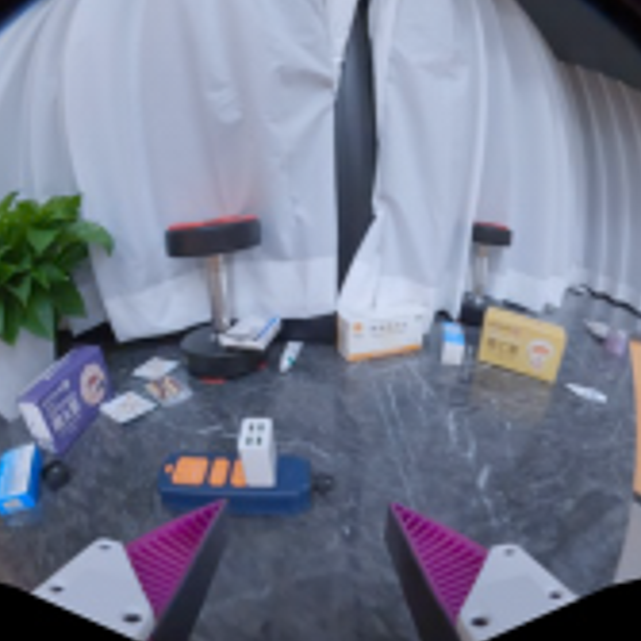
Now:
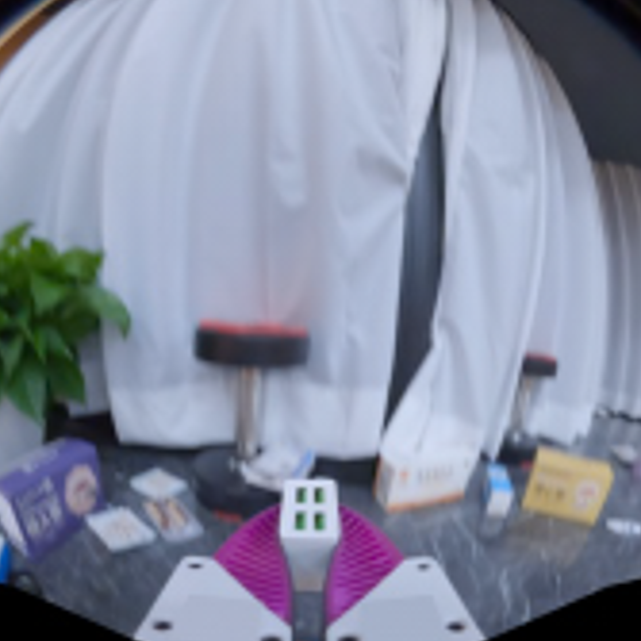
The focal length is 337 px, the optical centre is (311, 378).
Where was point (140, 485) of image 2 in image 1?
[140, 372]
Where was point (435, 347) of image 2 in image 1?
[377, 219]
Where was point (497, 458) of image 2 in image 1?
[458, 318]
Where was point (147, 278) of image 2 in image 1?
[120, 203]
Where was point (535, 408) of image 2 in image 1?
[495, 275]
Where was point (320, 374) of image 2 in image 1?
[276, 251]
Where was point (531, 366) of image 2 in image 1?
[482, 235]
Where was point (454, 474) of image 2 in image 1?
[408, 328]
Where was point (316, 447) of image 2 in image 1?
[281, 312]
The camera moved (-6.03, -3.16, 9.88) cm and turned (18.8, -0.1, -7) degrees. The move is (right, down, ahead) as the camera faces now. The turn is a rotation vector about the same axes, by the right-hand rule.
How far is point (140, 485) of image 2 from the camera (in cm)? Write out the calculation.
Match in image 1: (140, 372)
Lens distortion: too large to triangulate
Depth ≈ 47.8 cm
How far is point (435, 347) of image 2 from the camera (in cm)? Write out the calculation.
Match in image 1: (377, 219)
Lens distortion: too large to triangulate
Depth ≈ 54.7 cm
